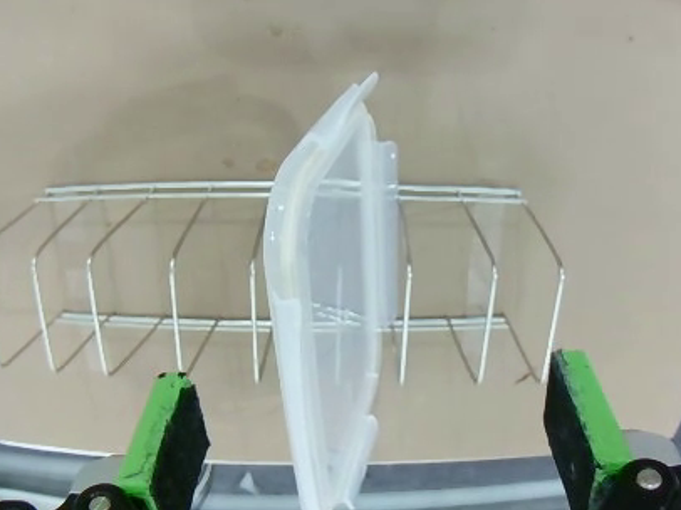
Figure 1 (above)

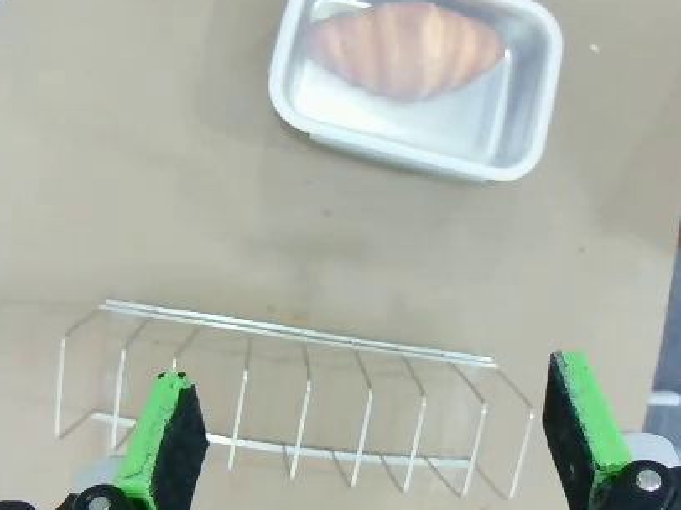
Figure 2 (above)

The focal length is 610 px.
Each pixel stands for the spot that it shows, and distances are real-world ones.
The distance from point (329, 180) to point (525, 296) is 180mm.
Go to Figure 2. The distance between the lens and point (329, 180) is 454mm.
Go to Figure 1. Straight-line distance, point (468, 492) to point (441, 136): 1533mm.
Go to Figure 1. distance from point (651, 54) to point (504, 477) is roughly 1534mm
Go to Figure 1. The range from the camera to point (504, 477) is 1628mm.
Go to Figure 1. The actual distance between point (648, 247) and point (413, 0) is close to 220mm.
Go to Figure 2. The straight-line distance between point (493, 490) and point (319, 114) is 336mm.
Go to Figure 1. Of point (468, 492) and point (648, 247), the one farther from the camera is point (468, 492).
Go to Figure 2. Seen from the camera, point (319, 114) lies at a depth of 453mm.
